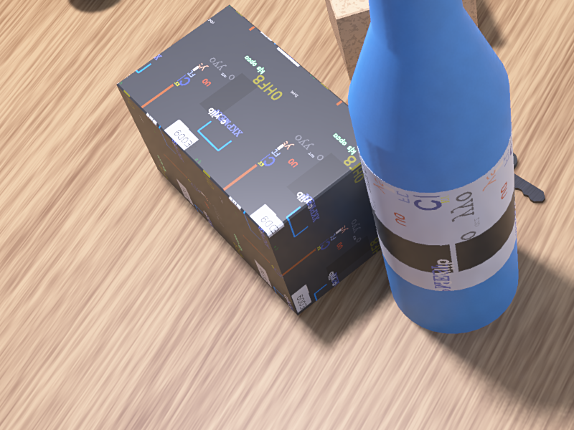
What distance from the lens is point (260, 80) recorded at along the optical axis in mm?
530

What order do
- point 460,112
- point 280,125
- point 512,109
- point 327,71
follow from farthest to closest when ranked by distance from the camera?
point 327,71 > point 512,109 > point 280,125 > point 460,112

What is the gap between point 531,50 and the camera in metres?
0.602

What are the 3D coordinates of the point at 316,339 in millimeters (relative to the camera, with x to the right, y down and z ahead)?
(14, 58, 532)

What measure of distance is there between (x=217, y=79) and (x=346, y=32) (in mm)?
85

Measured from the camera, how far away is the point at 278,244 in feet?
1.611

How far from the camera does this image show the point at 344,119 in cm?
50.8

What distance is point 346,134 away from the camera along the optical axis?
19.79 inches

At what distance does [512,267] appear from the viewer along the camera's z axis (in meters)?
0.503

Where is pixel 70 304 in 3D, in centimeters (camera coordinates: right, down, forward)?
(-10.8, 4.5, 56.9)

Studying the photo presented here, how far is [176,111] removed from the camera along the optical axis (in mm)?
529

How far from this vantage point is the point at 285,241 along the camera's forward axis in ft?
1.617

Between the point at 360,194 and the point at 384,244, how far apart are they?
0.105 feet

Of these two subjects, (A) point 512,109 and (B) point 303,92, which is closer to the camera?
(B) point 303,92

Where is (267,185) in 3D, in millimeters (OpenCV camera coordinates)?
(-9, -13, 495)

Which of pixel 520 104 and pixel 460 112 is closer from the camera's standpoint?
pixel 460 112

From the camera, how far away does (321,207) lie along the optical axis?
0.494 metres

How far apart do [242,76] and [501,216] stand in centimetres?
14.6

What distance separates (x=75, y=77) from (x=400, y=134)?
0.993 feet

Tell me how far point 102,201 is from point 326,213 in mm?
153

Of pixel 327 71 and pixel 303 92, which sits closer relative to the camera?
pixel 303 92

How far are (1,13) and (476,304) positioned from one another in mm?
363

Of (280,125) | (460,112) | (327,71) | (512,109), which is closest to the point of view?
(460,112)
